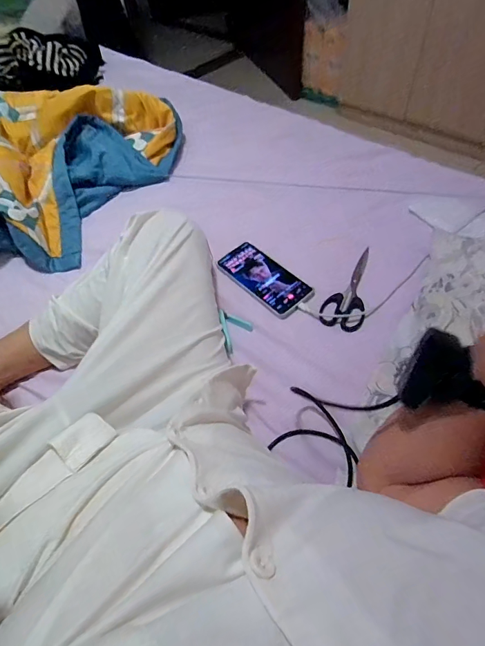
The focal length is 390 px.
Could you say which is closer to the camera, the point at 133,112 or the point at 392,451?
the point at 392,451

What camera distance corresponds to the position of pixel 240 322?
0.60 metres

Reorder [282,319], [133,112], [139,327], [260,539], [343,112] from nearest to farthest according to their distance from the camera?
1. [260,539]
2. [139,327]
3. [282,319]
4. [133,112]
5. [343,112]

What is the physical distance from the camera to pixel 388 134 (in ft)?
7.01

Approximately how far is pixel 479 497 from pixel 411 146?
7.180ft

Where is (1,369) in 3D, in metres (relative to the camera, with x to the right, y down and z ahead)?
(-0.360, 0.070, 0.578)

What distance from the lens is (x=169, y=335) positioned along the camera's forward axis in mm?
484

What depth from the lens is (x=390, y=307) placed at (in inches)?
22.95

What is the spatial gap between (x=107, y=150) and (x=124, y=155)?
0.112 feet

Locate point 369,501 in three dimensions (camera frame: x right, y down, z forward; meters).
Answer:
(0.089, 0.125, 0.276)

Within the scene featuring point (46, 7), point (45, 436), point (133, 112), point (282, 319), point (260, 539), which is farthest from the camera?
point (46, 7)

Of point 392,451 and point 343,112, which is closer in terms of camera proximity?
point 392,451

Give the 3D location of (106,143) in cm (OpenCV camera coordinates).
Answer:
(-27.8, -36.5, 79.2)

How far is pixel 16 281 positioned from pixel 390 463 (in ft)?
2.22

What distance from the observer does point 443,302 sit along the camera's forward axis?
524 millimetres

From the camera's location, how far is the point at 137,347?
454 mm

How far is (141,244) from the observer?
56.2 centimetres

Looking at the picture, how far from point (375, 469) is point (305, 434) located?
141mm

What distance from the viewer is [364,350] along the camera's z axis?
1.831 feet

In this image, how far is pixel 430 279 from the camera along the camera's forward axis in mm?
563

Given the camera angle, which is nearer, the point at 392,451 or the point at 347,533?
the point at 347,533

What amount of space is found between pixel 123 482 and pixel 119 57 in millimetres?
1518

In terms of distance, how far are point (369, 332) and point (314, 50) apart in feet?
7.07
